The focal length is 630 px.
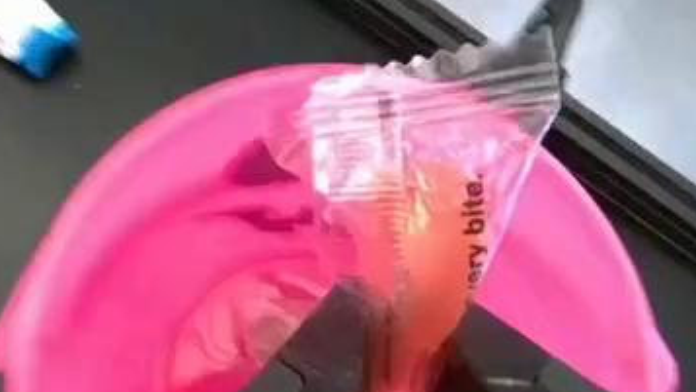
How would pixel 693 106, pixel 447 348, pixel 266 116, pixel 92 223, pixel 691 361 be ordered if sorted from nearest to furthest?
pixel 447 348, pixel 92 223, pixel 266 116, pixel 691 361, pixel 693 106

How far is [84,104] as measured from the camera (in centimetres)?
26.7

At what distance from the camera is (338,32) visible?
0.304 meters

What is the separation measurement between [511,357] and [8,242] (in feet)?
0.739

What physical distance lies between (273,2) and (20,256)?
0.160 meters

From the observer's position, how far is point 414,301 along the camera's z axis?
0.087 metres

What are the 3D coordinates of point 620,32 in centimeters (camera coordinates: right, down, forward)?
(61.3, -36.9, 145.0)

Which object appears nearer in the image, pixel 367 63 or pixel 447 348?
pixel 447 348

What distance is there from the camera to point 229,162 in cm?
17.9

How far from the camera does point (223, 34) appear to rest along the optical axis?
29.2 centimetres

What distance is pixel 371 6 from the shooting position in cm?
30.7

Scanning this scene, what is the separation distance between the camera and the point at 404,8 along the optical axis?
306 millimetres

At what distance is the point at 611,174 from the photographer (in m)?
0.297

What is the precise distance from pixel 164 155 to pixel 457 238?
0.300ft

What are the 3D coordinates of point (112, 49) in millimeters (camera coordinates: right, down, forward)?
(-104, -65, 278)

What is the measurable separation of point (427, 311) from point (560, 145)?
232mm
